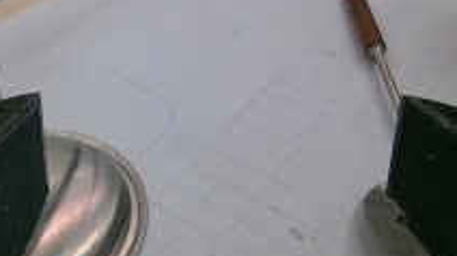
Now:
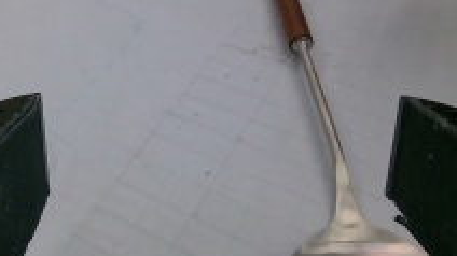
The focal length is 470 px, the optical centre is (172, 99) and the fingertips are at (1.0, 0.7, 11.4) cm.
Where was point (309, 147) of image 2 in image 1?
[381, 124]
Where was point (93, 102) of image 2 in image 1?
[202, 79]
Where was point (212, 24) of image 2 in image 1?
[298, 33]
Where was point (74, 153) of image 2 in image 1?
[189, 112]
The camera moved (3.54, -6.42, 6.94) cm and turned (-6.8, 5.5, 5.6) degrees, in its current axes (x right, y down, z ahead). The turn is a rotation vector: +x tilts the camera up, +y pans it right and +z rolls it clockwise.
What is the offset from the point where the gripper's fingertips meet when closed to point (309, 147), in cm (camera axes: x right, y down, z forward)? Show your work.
In image 1: (381, 124)
Lens distortion: small
Without the rotation = (381, 124) rotated by (6.8, -5.5, -5.6) degrees = (328, 51)
Shift in y = 51 - 147 = -96 px
Pixels from centre = 51 - 99 = -48 px
Depth = (focal length * move down - pixels from centre * move ahead) / shift = (470 * (-6.42) - (-48) * 6.94) / (-96) = (-3017.4 - (-333.12)) / (-96) = -2684.28 / (-96) = 28.0 cm
Right of the camera = (x - centre x) * depth / focal length = (309 - 172) * 28.0 / 470 = 8.2 cm
Down from the camera = (y - centre y) * depth / focal length = (147 - 99) * 28.0 / 470 = 2.9 cm
From the fingertips = (right, down, depth) - fingertips = (8.2, 2.9, 28.0) - (1.0, 0.7, 11.4) = (7.2, 2.2, 16.6) cm
Between the fingers? no
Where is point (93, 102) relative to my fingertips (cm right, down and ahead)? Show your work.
In image 1: (202, 79)
Lens distortion: small
Without the rotation = (202, 79) rotated by (6.8, -5.5, -5.6) degrees = (152, 22)
Shift in y = 22 - 102 = -80 px
Pixels from centre = 22 - 99 = -77 px
Depth = (focal length * move down - pixels from centre * move ahead) / shift = (470 * (-6.42) - (-77) * 6.94) / (-80) = (-3017.4 - (-534.38)) / (-80) = -2483.02 / (-80) = 31.0 cm
Right of the camera = (x - centre x) * depth / focal length = (93 - 172) * 31.0 / 470 = -5.2 cm
Down from the camera = (y - centre y) * depth / focal length = (102 - 99) * 31.0 / 470 = 0.2 cm
From the fingertips = (right, down, depth) - fingertips = (-5.2, 0.2, 31.0) - (1.0, 0.7, 11.4) = (-6.2, -0.5, 19.6) cm
Between the fingers? no
